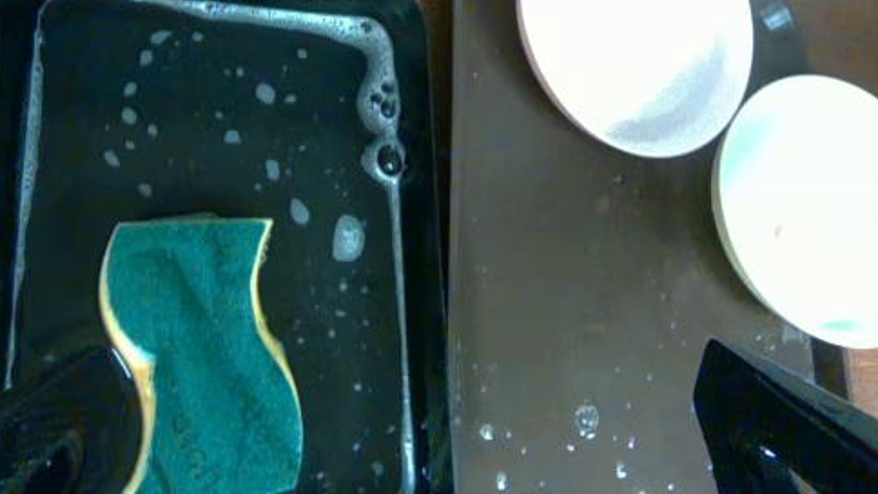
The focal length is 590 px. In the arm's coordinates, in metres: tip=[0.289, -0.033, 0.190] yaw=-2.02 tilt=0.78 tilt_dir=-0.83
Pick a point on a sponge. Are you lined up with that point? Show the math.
Sponge: pixel (202, 355)
Where the gripper would land, going straight down: (263, 341)
Offset right in the picture ≈ -0.026 m
Offset up in the picture ≈ -0.006 m
Picture right, in the arm's axes = (cos(yaw), sin(yaw)) = (cos(-2.02), sin(-2.02)) = (-0.434, -0.901)
Picture up, in the arm's axes = (-sin(yaw), cos(yaw)) = (0.901, -0.434)
Move = offset right · picture right + offset up · picture up = -0.026 · (-0.434, -0.901) + (-0.006) · (0.901, -0.434) = (0.006, 0.026) m
New position = tip + move = (0.289, -0.033) + (0.006, 0.026) = (0.295, -0.007) m
Length of the move = √(0.006² + 0.026²) = 0.027 m
Lined up (within 0.02 m)? 0.027 ≥ 0.02, so no
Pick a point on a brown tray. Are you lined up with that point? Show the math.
Brown tray: pixel (597, 287)
Where the gripper would land, going straight down: (263, 341)
Offset right in the picture ≈ 0.197 m
Offset up in the picture ≈ 0.031 m
Picture right, in the arm's axes = (cos(yaw), sin(yaw)) = (cos(-2.02), sin(-2.02)) = (-0.434, -0.901)
Picture up, in the arm's axes = (-sin(yaw), cos(yaw)) = (0.901, -0.434)
Move = offset right · picture right + offset up · picture up = 0.197 · (-0.434, -0.901) + 0.031 · (0.901, -0.434) = (-0.058, -0.191) m
New position = tip + move = (0.289, -0.033) + (-0.058, -0.191) = (0.231, -0.224) m
Length of the move = √((-0.058)² + (-0.191)²) = 0.200 m
Lined up (within 0.02 m)? 0.200 ≥ 0.02, so no
